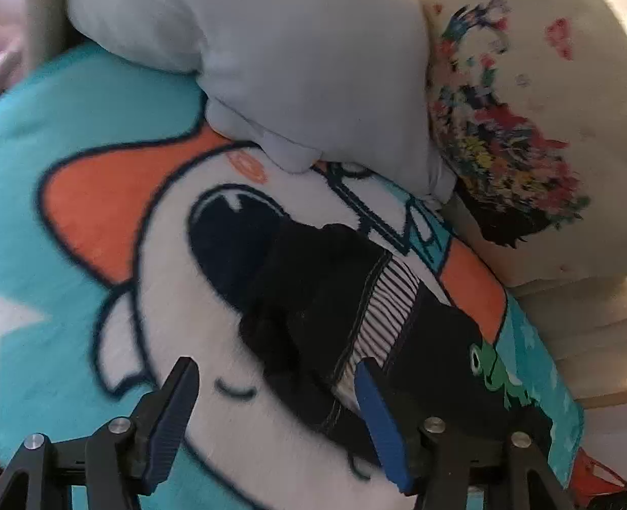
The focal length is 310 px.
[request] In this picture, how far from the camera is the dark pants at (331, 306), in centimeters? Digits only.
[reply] 20.0
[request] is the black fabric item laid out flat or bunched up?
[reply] It's bunched up in a crumpled heap.
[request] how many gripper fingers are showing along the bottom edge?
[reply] Two gripper fingers are visible.
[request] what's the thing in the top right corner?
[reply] It's a cream cushion with a colorful floral print.
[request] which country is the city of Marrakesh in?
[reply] Morocco
